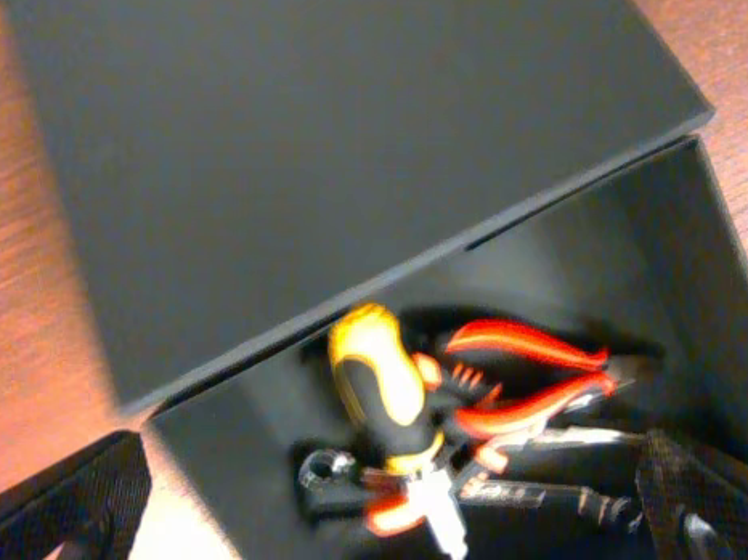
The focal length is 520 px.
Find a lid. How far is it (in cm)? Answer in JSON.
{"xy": [305, 133], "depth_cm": 16.9}
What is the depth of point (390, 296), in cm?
23.8
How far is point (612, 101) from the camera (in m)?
0.151
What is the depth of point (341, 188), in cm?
16.3
